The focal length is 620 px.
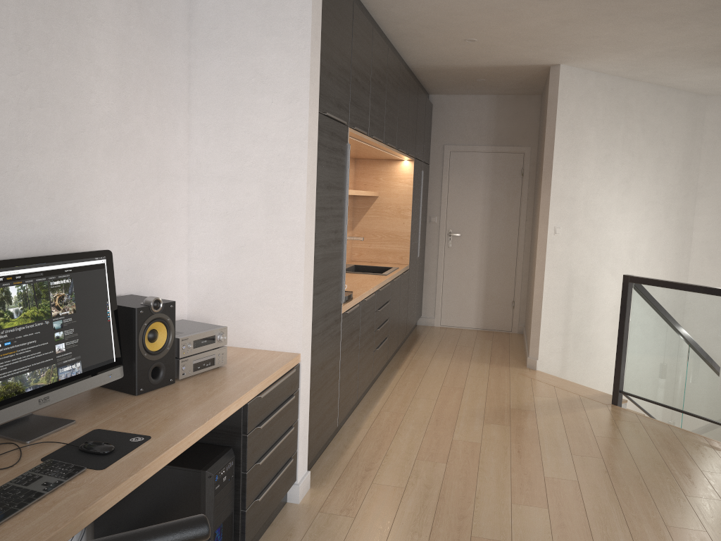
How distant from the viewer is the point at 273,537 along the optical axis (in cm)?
275

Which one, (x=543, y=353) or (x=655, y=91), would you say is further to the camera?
(x=655, y=91)

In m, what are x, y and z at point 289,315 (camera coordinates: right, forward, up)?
(-0.34, 2.98, -0.21)

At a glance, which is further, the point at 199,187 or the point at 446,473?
the point at 446,473

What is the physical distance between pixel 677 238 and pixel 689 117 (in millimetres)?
1250

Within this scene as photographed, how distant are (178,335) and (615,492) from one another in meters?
2.42

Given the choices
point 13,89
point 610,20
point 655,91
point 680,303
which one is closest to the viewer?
point 13,89

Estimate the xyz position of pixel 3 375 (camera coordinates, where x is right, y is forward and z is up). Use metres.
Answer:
(-1.02, 1.77, -0.30)

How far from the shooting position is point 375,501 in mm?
3107

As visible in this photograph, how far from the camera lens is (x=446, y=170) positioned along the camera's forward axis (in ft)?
23.7

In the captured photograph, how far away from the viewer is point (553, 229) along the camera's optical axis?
18.2 ft

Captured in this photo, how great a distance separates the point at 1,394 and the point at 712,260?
272 inches

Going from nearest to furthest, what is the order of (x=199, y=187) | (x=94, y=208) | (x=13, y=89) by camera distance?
(x=13, y=89), (x=94, y=208), (x=199, y=187)

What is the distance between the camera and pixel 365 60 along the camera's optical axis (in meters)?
3.85

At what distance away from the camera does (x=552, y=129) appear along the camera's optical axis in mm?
5453

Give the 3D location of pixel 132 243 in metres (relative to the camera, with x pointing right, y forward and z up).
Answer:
(-0.95, 2.60, 0.11)

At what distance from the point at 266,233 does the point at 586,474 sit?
2242 mm

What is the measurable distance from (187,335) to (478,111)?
5.43 metres

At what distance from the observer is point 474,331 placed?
23.8 feet

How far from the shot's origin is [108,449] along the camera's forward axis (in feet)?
5.80

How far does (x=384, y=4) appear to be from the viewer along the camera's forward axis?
12.8 feet

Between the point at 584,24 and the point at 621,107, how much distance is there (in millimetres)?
1951

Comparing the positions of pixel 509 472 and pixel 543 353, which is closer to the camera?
pixel 509 472
